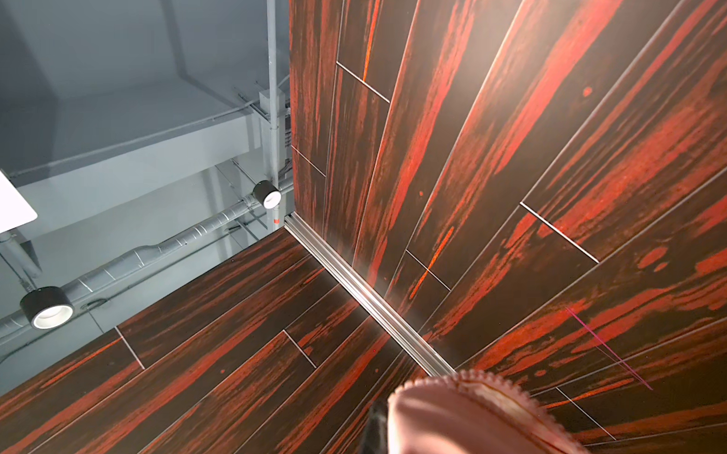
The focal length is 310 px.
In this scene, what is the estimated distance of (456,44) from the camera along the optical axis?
1.163 feet

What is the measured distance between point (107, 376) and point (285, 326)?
1.041 ft

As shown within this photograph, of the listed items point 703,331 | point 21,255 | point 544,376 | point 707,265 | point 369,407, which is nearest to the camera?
point 707,265

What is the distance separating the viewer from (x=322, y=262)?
83.1cm

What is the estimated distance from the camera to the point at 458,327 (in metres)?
0.600

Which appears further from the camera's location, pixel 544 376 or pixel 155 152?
pixel 155 152

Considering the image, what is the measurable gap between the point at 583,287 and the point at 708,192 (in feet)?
0.524

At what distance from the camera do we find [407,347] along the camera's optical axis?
2.403 ft

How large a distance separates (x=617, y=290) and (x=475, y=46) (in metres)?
0.316

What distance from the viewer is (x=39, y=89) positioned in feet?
6.458

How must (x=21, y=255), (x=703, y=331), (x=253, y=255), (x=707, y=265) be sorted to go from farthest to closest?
1. (x=21, y=255)
2. (x=253, y=255)
3. (x=703, y=331)
4. (x=707, y=265)

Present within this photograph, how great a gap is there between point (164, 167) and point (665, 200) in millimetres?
2538

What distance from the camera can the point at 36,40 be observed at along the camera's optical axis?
1.843 meters

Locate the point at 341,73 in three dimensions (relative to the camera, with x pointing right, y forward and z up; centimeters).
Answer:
(-3.0, 49.8, 22.3)

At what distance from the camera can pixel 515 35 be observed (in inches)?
12.20

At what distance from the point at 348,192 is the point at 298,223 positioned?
0.873ft

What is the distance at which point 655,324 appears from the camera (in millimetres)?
336

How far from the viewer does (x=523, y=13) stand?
297 millimetres

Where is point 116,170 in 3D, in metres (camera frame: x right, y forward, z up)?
(-1.457, 1.990, 0.308)

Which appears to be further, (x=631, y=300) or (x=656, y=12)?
(x=631, y=300)

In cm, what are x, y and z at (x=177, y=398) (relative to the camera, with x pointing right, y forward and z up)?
(-34.4, 59.9, -30.0)

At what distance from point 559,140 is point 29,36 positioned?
2.583m
